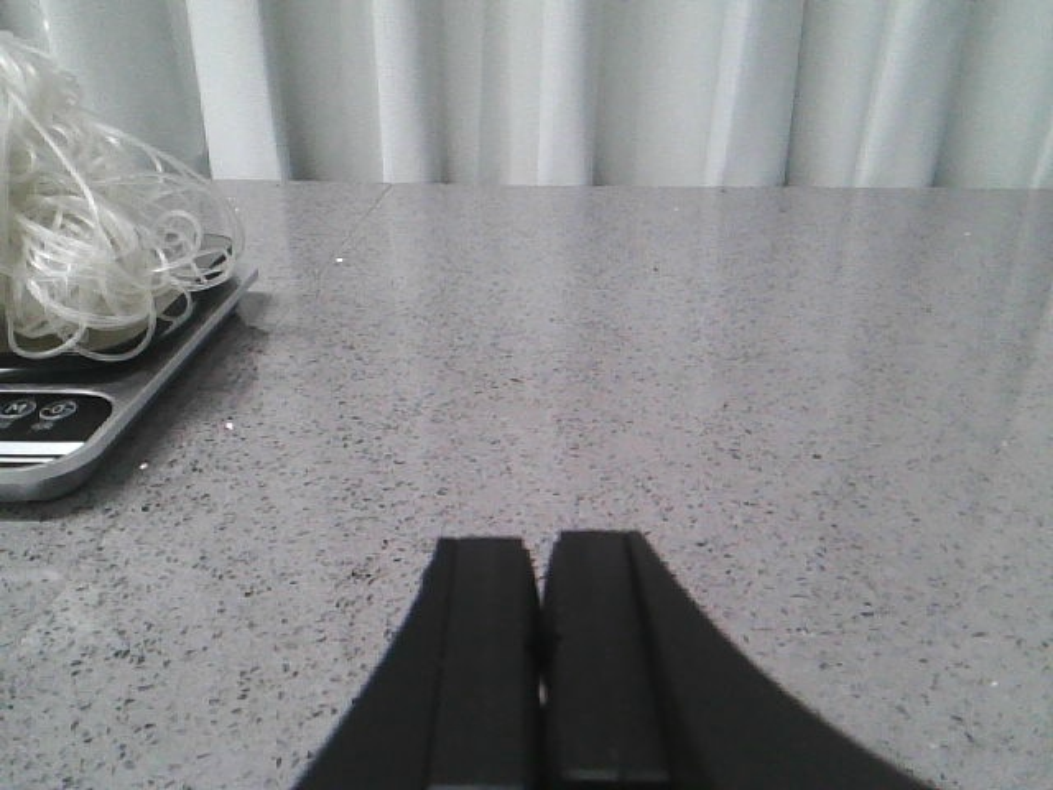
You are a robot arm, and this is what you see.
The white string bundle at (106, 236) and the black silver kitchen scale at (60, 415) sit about 7.1 centimetres from each other.
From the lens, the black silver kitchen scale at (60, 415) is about 28.4 centimetres away.
